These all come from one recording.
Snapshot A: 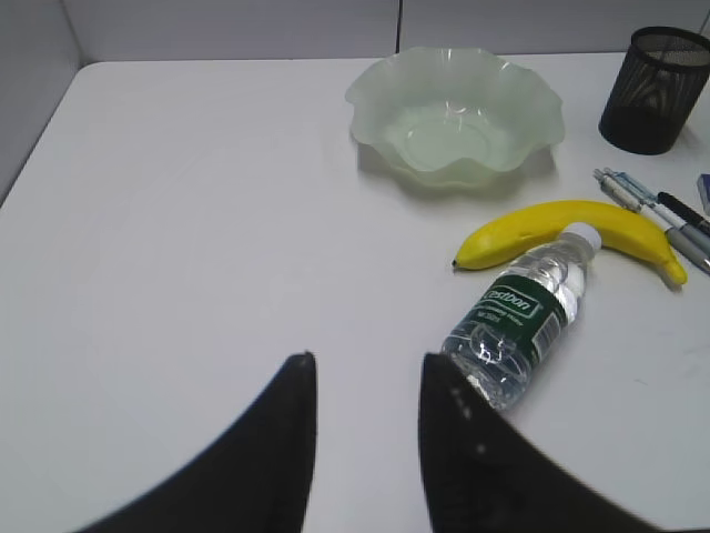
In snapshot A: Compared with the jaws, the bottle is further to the right in the image.
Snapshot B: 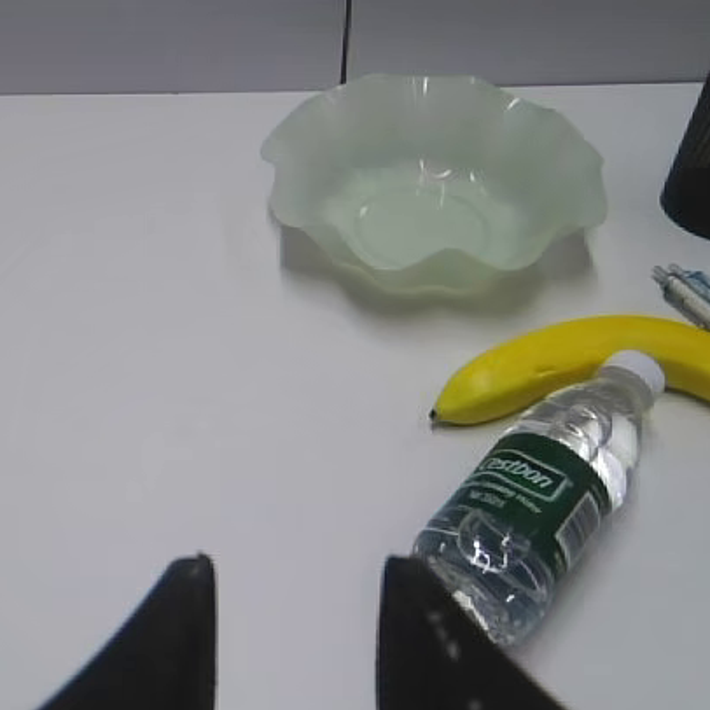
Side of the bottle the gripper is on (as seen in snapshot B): left
